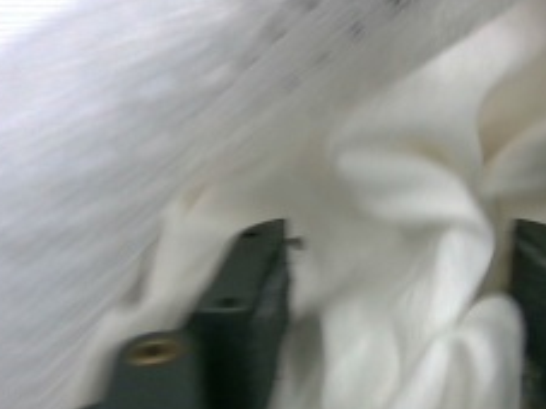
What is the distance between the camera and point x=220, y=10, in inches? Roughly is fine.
approximately 9 in
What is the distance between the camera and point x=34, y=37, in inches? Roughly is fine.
approximately 10 in
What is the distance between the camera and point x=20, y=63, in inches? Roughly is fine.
approximately 9 in
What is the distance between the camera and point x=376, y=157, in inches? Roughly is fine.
approximately 6 in
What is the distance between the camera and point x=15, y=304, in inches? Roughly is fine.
approximately 8 in
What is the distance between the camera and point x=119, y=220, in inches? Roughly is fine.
approximately 8 in
